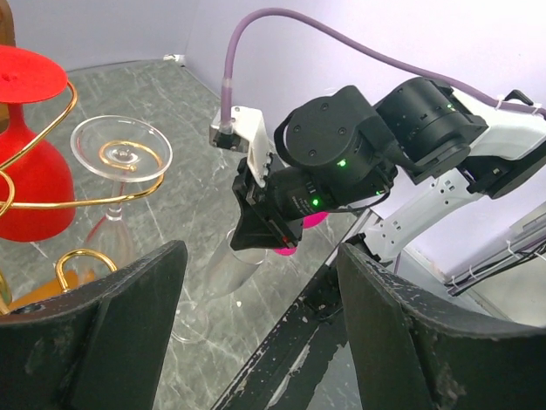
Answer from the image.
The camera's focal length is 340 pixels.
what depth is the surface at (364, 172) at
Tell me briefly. Roughly 27.9 cm.
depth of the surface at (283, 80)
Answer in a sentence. The camera is 90.1 cm from the surface at (283, 80).
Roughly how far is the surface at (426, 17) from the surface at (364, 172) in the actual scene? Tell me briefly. Somewhere around 57.0 cm.
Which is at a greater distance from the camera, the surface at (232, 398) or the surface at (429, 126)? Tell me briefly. The surface at (232, 398), by depth.
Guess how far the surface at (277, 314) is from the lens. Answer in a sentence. Its depth is about 61.7 cm.
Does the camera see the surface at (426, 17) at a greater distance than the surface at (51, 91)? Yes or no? Yes
